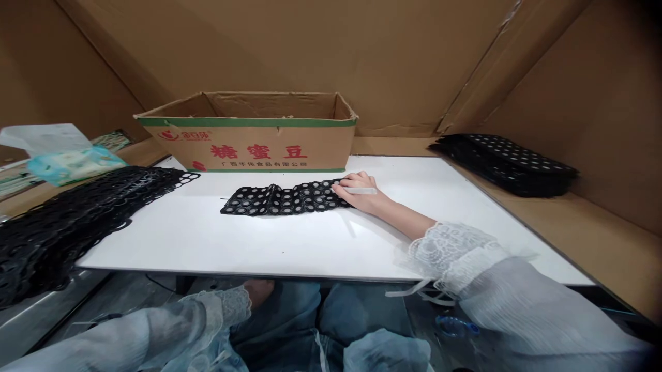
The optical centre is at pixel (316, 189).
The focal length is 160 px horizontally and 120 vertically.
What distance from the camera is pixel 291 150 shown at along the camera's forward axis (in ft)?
1.146

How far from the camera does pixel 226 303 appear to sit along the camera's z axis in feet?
0.942

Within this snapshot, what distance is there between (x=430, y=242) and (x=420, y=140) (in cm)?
55.2

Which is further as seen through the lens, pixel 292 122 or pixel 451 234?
pixel 292 122

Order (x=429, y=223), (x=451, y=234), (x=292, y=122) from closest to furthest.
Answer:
(x=451, y=234) < (x=429, y=223) < (x=292, y=122)

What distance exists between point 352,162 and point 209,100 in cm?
51.0

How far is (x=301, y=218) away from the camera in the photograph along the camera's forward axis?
0.964 feet

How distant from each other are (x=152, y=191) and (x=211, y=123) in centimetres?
22.9

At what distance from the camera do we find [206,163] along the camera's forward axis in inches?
15.57

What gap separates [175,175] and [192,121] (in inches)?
7.74

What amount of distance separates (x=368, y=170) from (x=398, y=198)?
0.133 metres

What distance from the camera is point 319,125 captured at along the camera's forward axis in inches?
11.90

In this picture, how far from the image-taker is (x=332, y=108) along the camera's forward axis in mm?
526

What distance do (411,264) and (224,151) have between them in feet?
1.411

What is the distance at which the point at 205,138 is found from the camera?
330 millimetres

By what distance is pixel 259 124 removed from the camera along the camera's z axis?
0.994ft

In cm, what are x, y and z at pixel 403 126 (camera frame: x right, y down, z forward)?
(30.7, -29.5, 57.8)

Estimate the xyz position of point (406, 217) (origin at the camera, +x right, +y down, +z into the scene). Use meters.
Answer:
(0.136, 0.057, 0.244)

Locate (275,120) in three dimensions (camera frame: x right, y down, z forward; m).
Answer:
(-0.074, -0.167, 0.295)

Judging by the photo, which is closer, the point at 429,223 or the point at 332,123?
the point at 429,223

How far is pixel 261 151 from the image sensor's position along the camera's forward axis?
0.354 meters

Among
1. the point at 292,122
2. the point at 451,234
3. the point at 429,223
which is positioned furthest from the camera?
the point at 292,122

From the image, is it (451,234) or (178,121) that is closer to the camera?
(451,234)
